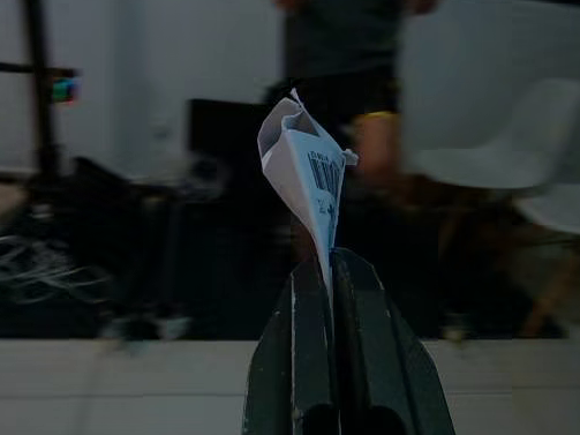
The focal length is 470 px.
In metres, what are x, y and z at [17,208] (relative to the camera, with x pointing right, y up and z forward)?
(-0.267, 0.009, 0.461)

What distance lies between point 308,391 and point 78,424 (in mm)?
1084

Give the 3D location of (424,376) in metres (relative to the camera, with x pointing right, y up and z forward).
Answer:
(0.021, -0.025, 0.075)

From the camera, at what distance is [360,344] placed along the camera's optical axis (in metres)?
0.078

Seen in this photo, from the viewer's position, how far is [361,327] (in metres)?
0.080

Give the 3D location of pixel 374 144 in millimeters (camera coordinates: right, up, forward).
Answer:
(182, 157, 1010)

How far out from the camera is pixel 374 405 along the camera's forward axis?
0.070 meters

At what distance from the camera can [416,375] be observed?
0.075 m

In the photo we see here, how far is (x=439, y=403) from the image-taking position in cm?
7.3

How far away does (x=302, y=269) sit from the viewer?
0.094 metres

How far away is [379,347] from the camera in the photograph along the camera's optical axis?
3.04 inches

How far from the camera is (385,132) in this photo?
1.006 m

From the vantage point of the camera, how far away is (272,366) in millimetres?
74

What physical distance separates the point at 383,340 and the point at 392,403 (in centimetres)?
1.0
